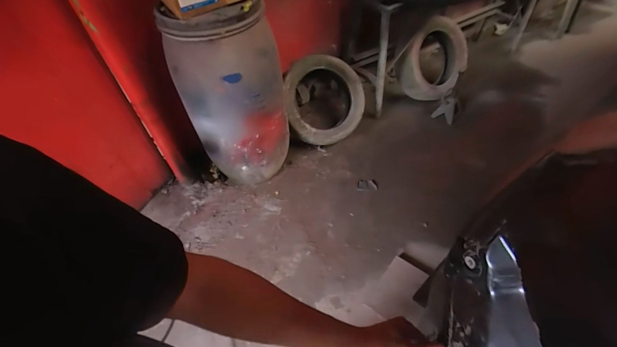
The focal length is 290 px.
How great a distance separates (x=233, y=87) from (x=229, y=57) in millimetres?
117

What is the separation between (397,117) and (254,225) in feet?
4.214

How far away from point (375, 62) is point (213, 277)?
6.277 feet

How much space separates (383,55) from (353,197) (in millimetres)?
825

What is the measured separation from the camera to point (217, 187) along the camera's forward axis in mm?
1710

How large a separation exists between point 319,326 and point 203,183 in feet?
4.798

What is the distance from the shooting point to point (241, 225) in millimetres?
1566

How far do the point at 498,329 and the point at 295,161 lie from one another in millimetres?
1509

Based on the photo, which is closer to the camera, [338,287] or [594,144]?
[594,144]

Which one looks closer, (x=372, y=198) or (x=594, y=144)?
(x=594, y=144)

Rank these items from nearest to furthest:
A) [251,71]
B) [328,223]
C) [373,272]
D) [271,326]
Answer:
[271,326] < [251,71] < [373,272] < [328,223]

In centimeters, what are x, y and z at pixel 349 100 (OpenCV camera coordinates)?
(27.7, -49.9, 197.6)

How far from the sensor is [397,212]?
1.625 meters

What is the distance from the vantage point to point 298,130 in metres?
1.742

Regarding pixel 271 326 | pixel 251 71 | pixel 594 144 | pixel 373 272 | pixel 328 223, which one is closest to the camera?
pixel 594 144

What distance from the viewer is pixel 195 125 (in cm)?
132.3

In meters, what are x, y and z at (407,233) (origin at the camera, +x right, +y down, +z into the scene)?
(0.522, 0.315, 1.537)

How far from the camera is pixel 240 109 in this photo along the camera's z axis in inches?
48.94

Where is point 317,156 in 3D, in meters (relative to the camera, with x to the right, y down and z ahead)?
(0.058, -0.109, 1.834)

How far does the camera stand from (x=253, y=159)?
4.836 feet

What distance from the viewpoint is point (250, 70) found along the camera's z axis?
114.7cm

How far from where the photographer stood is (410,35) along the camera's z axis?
189.8 cm

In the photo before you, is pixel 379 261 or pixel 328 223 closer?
pixel 379 261
